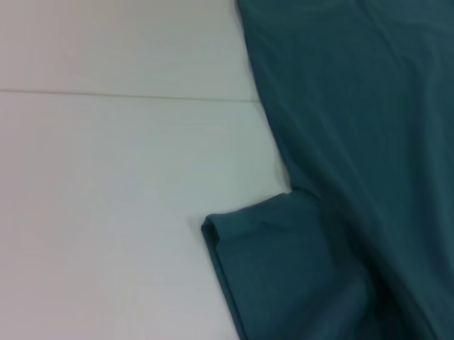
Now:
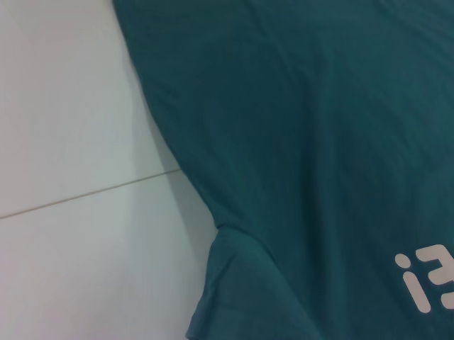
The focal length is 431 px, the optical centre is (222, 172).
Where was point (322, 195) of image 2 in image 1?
[429, 160]
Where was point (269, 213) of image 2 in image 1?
[371, 162]
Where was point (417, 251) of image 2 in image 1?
out of view
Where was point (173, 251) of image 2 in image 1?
[265, 169]
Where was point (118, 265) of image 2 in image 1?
[206, 166]
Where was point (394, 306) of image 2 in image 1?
out of view
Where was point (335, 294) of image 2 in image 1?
[445, 252]
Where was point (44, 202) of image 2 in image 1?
[135, 92]
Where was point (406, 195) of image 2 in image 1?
out of view
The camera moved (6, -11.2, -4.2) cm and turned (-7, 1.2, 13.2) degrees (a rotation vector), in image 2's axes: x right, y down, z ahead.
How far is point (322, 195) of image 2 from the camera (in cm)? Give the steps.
Same point in image 1: (429, 160)
Lens distortion: small
Corrected for the turn = (429, 160) rotated by (7, -1.2, -13.2) degrees = (407, 61)
Disparity in y = 61 − 195 = -134 px
Pixels from centre = 61 − 172 = -111 px
Depth = (focal length × move down − pixels from centre × move ahead) / disparity = (431 × (-11.2) − (-111) × (-4.2)) / (-134) = (-4827.2 − 466.2) / (-134) = -5293.4 / (-134) = 39.5 cm
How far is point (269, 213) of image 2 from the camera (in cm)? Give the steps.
Same point in image 1: (371, 162)
Lens distortion: small
Corrected for the turn = (371, 162) rotated by (7, -1.2, -13.2) degrees = (351, 76)
Disparity in y = 76 − 213 = -137 px
Pixels from centre = 76 − 172 = -96 px
Depth = (focal length × move down − pixels from centre × move ahead) / disparity = (431 × (-11.2) − (-96) × (-4.2)) / (-137) = (-4827.2 − 403.2) / (-137) = -5230.4 / (-137) = 38.2 cm
